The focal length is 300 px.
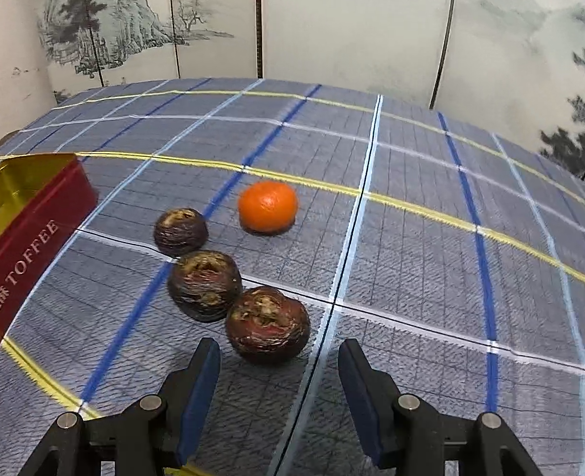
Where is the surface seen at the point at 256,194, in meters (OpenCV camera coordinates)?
(-0.023, -0.028, 0.183)

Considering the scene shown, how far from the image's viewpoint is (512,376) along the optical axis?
125mm

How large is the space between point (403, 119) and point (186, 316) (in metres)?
0.378

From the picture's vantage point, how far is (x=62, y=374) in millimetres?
114

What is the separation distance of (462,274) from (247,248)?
5.81 inches

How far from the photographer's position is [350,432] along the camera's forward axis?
0.110 metres

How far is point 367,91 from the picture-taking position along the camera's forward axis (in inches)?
28.71

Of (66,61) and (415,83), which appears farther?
(66,61)

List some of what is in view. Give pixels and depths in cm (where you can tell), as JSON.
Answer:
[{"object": "loose orange", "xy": [268, 206], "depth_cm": 17.9}, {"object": "counter", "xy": [423, 242], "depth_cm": 19.9}, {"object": "toffee tin", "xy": [7, 275]}]

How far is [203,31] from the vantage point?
0.810 meters

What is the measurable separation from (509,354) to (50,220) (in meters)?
0.331

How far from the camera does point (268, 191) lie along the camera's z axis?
0.183 metres

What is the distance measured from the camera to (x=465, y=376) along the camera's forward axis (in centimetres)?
12.8

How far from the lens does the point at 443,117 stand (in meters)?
0.411

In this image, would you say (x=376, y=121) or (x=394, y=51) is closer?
(x=376, y=121)

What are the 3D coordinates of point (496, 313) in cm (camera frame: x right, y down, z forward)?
(13.7, 4.6, 15.7)

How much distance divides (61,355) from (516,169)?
52.4 centimetres

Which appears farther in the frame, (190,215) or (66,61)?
(66,61)
